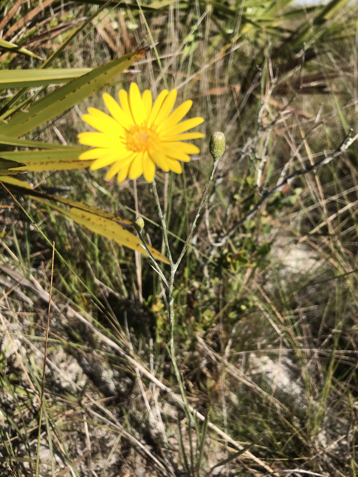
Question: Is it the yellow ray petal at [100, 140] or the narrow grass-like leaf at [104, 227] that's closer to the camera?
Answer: the yellow ray petal

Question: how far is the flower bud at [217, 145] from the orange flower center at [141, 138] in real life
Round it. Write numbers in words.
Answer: three centimetres

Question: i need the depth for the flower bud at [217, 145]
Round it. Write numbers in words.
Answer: eleven centimetres

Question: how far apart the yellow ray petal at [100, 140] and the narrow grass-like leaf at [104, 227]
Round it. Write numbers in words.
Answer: four centimetres

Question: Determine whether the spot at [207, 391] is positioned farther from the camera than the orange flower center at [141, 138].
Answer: yes

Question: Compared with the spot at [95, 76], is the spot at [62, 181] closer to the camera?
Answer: no

